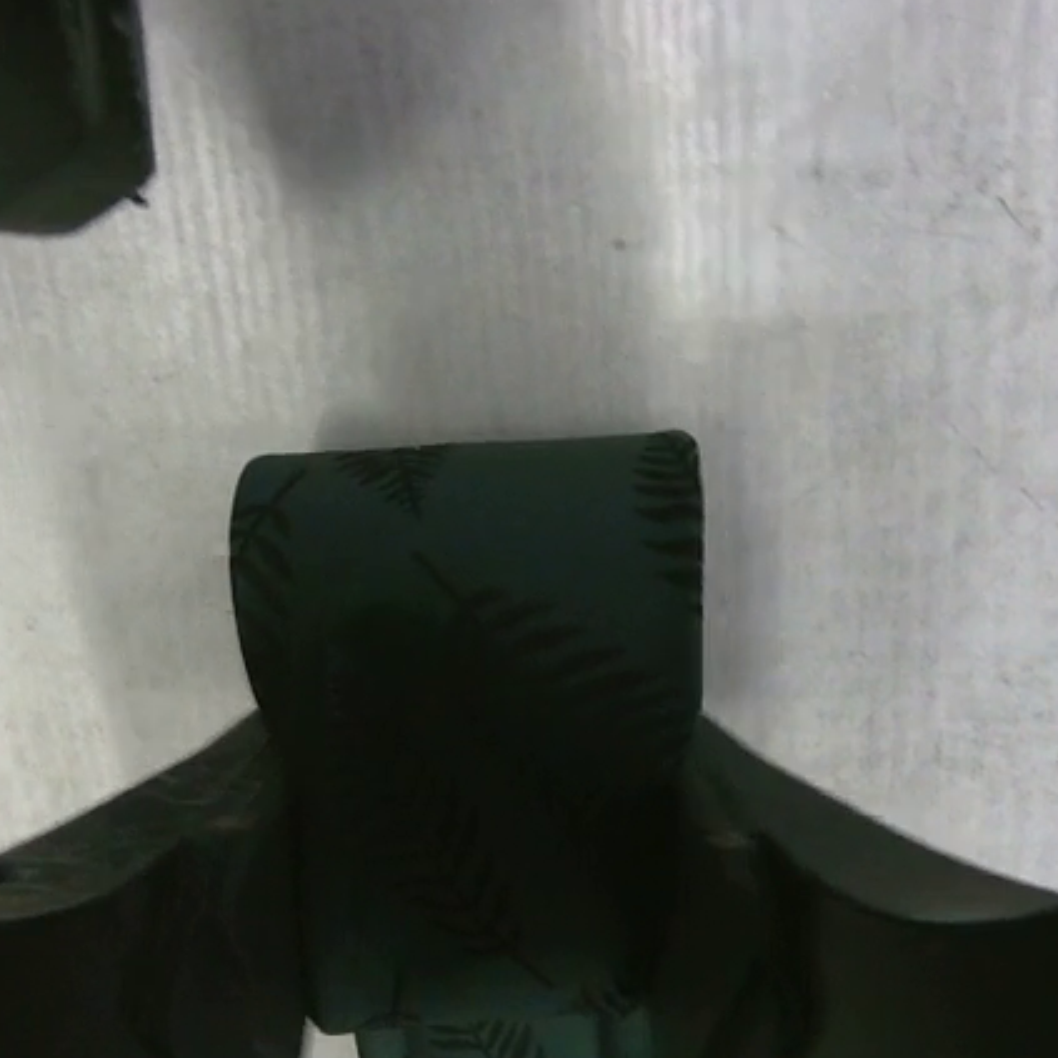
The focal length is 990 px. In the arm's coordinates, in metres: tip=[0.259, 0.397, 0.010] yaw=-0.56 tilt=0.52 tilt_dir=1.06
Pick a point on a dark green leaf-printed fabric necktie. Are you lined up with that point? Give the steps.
Dark green leaf-printed fabric necktie: at (471, 619)
Spot straight below the gripper: (460, 675)
Error right in the image ~ 0.003 m
Error up in the image ~ 0.027 m
Image right, in the arm's axes = (cos(yaw), sin(yaw)) = (cos(-0.56), sin(-0.56)) = (0.847, -0.531)
Image up, in the arm's axes = (-sin(yaw), cos(yaw)) = (0.531, 0.847)
Move = error right * image right + error up * image up = 0.003 * (0.847, -0.531) + 0.027 * (0.531, 0.847) = (0.017, 0.021) m
Goal = tip + move = (0.259, 0.397) + (0.017, 0.021) = (0.276, 0.418) m
Length of the move = sqrt(0.017**2 + 0.021**2) = 0.027 m
Lined up (within 0.02 m)? 0.027 >= 0.02, so no
